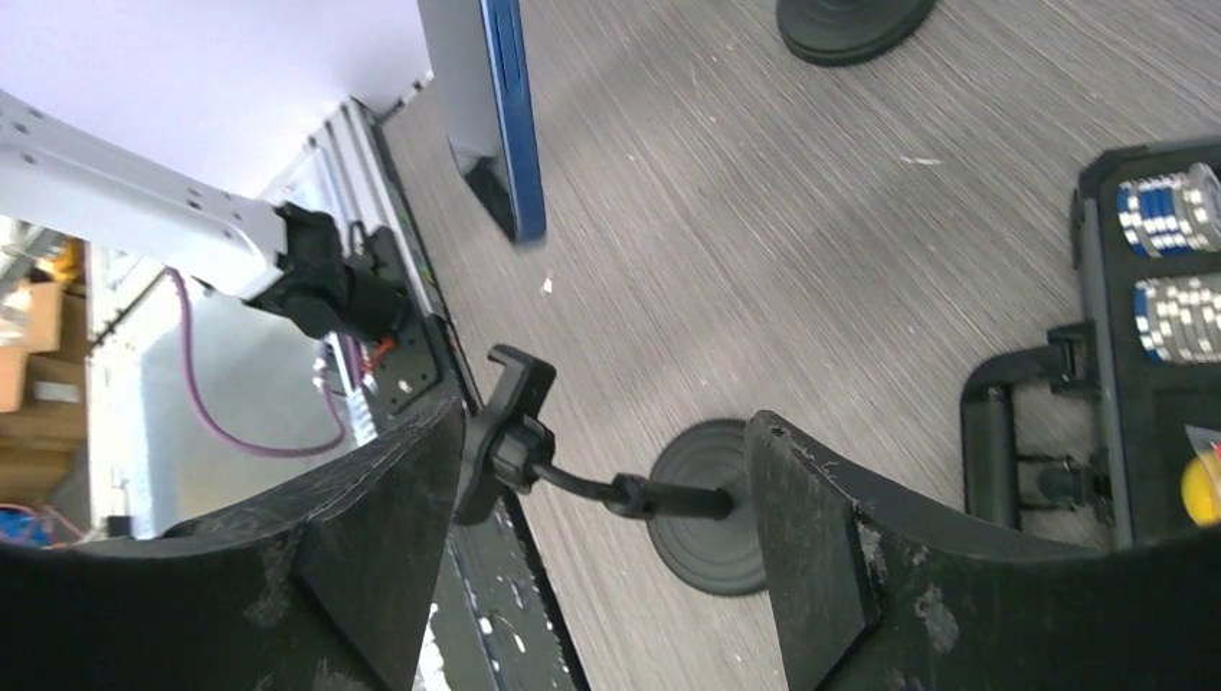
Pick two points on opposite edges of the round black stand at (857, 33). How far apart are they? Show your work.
Real span ≈ 9.3 cm
Endpoints: (779, 33), (913, 33)
Span in the image = 913 − 779 = 134 px
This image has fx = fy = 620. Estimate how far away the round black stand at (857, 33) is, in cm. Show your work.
Distance = focal length × real span ÷ span in the image = 620 × 9.3 ÷ 134 = 43.0 cm
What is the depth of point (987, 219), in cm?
37.6
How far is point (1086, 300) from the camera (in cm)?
30.4
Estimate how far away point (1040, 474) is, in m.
0.312
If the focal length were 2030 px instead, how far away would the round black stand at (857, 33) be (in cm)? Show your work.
Distance = focal length × real span ÷ span in the image = 2030 × 9.3 ÷ 134 = 140.9 cm
